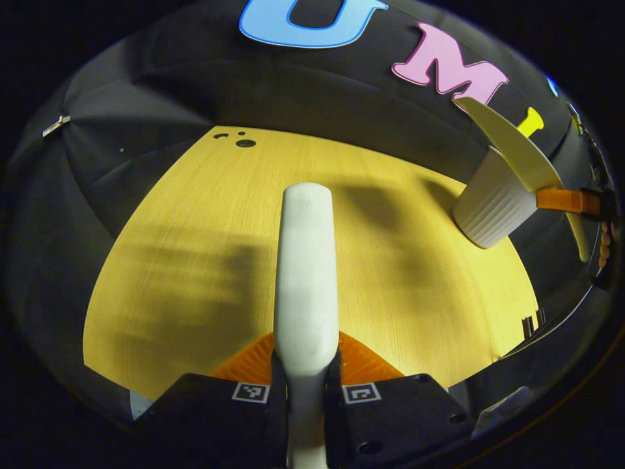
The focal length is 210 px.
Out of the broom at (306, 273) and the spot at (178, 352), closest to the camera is the broom at (306, 273).
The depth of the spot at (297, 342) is 3.8 inches.
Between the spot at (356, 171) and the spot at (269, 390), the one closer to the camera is the spot at (269, 390).
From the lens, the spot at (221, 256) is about 9.8 inches away.
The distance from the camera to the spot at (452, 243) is 15.1 inches.
